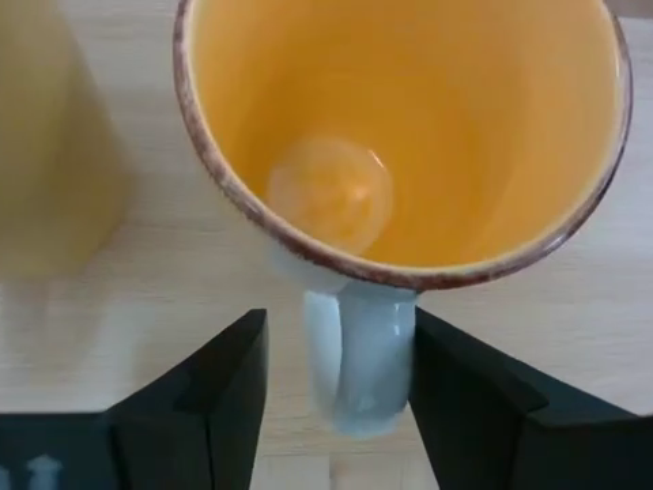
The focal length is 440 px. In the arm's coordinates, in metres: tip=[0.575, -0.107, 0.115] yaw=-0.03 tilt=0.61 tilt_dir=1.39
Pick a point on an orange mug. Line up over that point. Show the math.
Orange mug: pixel (403, 129)
Spot straight below the gripper: (330, 326)
Error right in the picture: about 0.019 m
Error up in the picture: about 0.050 m
Picture right, in the arm's axes = (cos(yaw), sin(yaw)) = (cos(-0.03), sin(-0.03)) = (1.000, -0.030)
Picture up, in the arm's axes = (-sin(yaw), cos(yaw)) = (0.030, 1.000)
Move = error right * picture right + error up * picture up = 0.019 * (1.000, -0.030) + 0.050 * (0.030, 1.000) = (0.021, 0.049) m
New position = tip + move = (0.575, -0.107) + (0.021, 0.049) = (0.596, -0.058) m
Length of the move = sqrt(0.021^2 + 0.049^2) = 0.053 m
Lined up before the move (within 0.02 m)? 0.053 >= 0.02, so no
